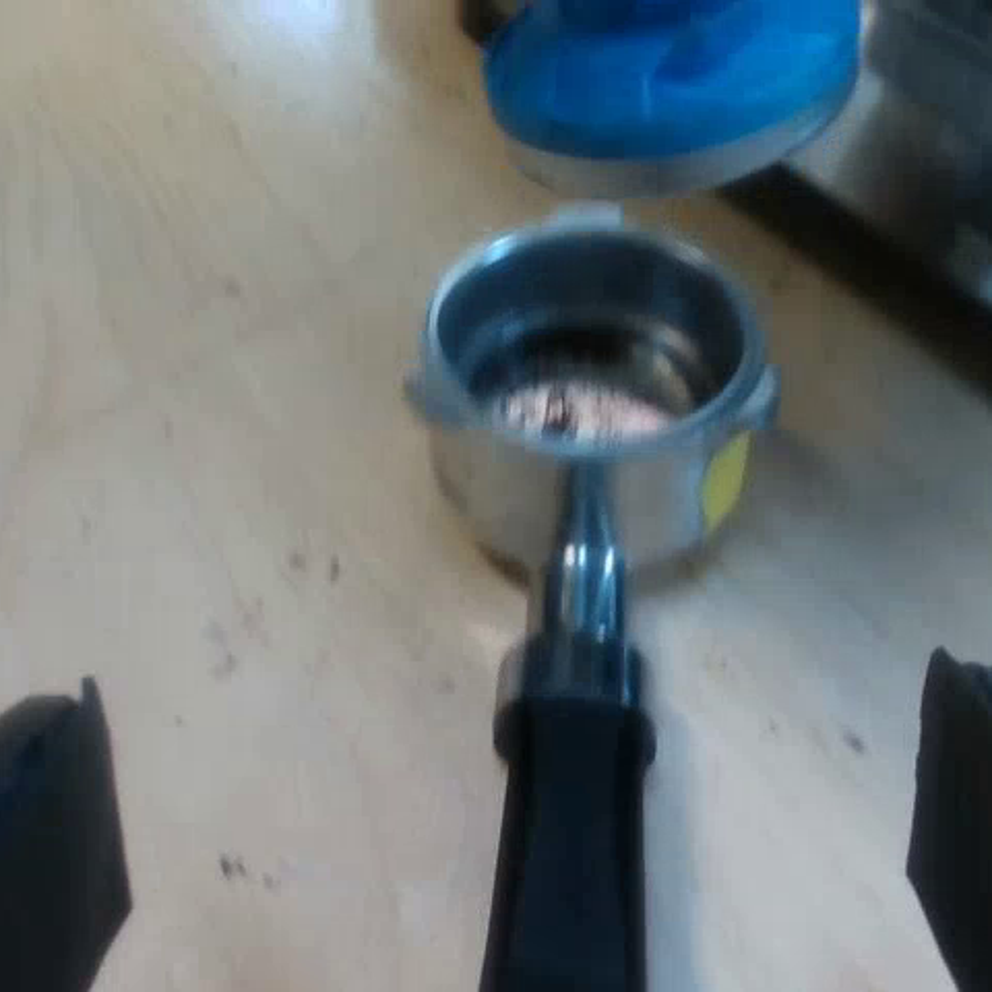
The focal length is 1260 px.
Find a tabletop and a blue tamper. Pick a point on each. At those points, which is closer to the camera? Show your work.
Tabletop: pixel (141, 414), depth ≈ 25.7 cm
Blue tamper: pixel (668, 83), depth ≈ 16.0 cm
Depths: 16.0 < 25.7
Answer: blue tamper
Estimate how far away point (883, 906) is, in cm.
19.9
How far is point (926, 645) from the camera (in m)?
0.226
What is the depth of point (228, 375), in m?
0.263
